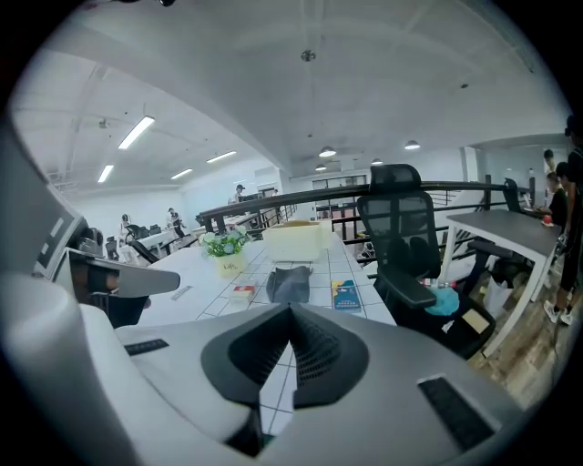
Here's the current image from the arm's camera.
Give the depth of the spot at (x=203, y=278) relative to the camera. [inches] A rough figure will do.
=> The distance between the lens and the spot at (x=203, y=278) is 18 in.
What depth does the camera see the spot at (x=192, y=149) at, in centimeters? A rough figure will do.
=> The depth of the spot at (x=192, y=149) is 342 cm.
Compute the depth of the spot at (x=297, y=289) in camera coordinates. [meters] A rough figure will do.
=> From the viewpoint of this photo, the spot at (x=297, y=289) is 0.31 m away.
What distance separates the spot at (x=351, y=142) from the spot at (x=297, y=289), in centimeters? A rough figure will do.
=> The vector from the spot at (x=351, y=142) to the spot at (x=297, y=289) has a length of 552 cm.
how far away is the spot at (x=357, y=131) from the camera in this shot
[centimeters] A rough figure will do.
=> The camera is separated from the spot at (x=357, y=131) by 354 cm.
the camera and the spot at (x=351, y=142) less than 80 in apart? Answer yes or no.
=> no
